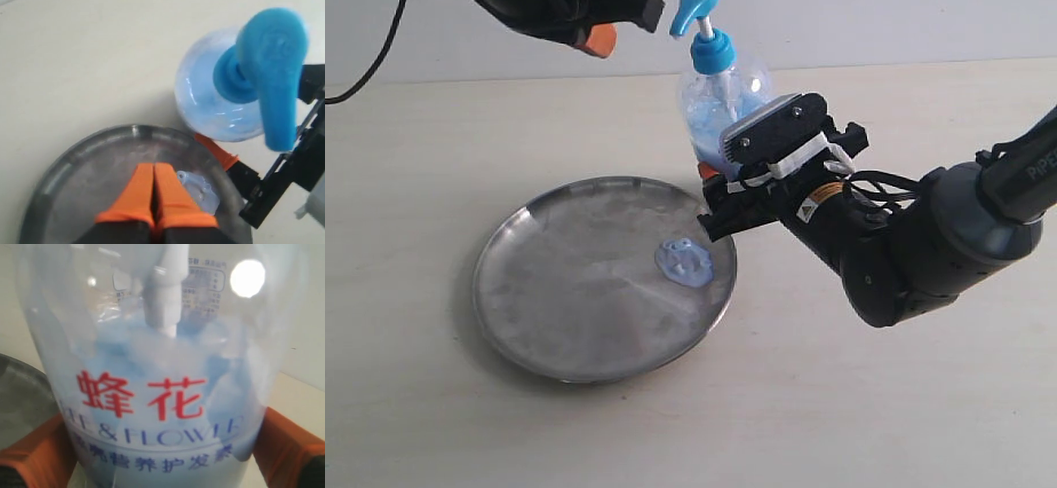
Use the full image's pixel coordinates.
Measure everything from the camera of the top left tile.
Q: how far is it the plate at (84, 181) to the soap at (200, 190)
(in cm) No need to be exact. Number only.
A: 15
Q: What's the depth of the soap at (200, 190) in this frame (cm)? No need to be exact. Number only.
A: 36
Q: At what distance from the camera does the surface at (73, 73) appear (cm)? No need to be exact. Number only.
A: 40
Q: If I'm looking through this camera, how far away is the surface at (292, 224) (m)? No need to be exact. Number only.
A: 0.37
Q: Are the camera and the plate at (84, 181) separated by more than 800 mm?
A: No.
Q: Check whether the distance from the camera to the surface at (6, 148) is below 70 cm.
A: Yes.
